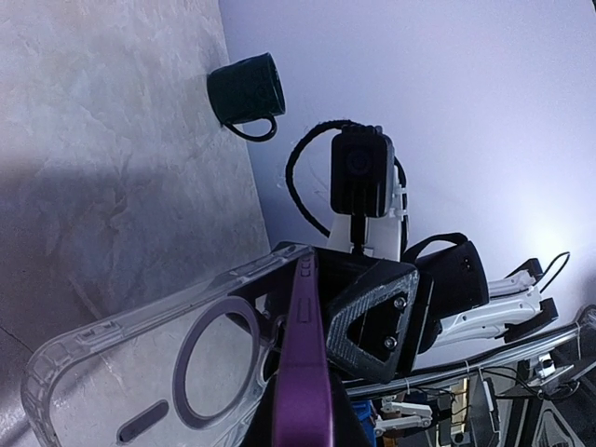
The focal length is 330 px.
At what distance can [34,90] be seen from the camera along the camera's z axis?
12.0cm

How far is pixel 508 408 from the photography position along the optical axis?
3308 millimetres

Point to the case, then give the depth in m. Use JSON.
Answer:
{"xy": [140, 372], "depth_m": 0.160}

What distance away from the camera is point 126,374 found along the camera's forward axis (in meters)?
0.15

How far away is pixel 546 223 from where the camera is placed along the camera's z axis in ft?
1.91

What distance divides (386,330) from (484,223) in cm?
56.6

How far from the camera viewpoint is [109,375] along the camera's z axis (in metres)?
0.13

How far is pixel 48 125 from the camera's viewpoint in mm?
131

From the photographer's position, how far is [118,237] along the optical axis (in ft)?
0.59

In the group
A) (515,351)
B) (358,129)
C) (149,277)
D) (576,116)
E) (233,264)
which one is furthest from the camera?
(515,351)

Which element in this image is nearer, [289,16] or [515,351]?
[289,16]

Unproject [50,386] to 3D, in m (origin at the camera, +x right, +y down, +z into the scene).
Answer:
(-0.100, 0.066, 0.095)

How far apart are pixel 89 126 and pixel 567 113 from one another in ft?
2.71

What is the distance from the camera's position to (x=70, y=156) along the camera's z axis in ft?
0.48

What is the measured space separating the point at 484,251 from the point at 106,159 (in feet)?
2.22

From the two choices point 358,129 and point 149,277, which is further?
point 149,277

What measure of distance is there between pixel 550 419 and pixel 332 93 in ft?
13.54

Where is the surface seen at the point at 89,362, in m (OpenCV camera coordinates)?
(-0.097, 0.065, 0.123)
